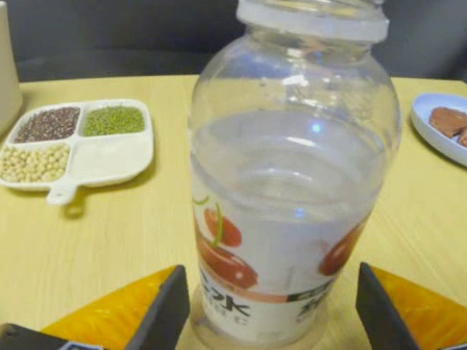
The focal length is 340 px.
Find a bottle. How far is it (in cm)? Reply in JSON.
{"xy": [296, 104], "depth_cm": 8.3}
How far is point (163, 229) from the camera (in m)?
0.221
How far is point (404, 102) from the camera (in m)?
0.524
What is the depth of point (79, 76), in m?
0.546
